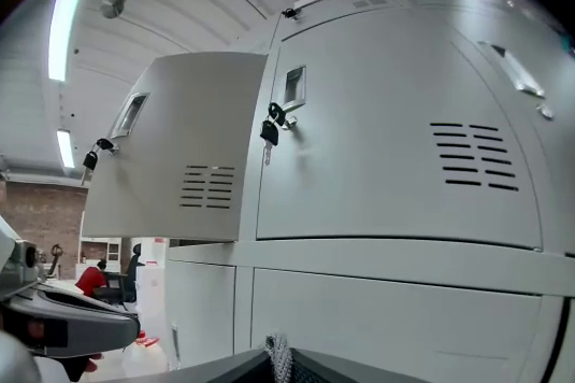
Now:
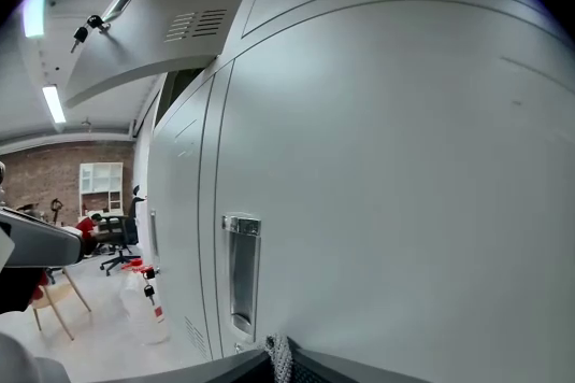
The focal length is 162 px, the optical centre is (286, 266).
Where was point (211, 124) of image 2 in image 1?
[242, 321]
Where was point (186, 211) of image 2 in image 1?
hidden
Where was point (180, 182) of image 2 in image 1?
[212, 337]
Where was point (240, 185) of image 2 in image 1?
hidden
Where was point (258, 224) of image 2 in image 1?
out of view
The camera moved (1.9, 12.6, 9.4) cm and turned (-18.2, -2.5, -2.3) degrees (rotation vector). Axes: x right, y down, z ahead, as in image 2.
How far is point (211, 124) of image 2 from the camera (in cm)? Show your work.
In image 1: (242, 321)
Lens distortion: too large to triangulate
Estimated depth ≈ 10.7 cm
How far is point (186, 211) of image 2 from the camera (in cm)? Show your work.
In image 1: hidden, so can't triangulate
Estimated depth ≈ 15.7 cm
